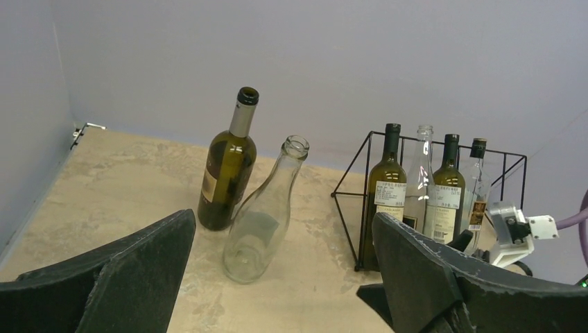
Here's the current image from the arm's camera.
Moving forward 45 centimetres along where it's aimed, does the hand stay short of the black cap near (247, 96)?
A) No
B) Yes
A

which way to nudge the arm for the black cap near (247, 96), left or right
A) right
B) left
B

